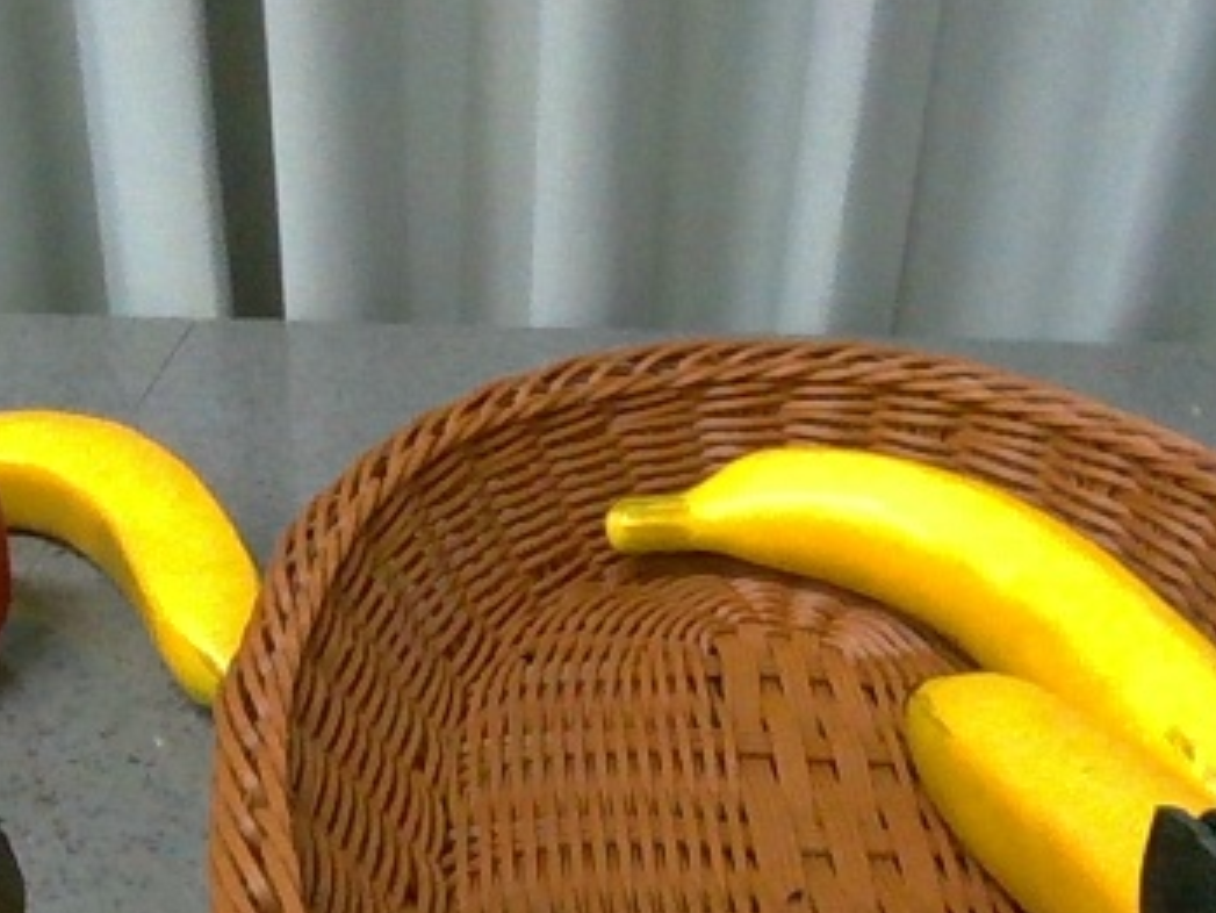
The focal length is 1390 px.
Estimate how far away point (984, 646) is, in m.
0.35
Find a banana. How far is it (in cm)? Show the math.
Position in the image: (88, 486)
Opposite edges: (81, 553), (173, 454)
Span in the image = √((173 − 81)² + (553 − 454)²) = 135 px
Actual span ≈ 4.1 cm
Distance from the camera = focal length × actual span / span in the image = 1390 × 4.1 / 135 = 42.2 cm
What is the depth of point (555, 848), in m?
0.32
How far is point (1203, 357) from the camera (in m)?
0.61
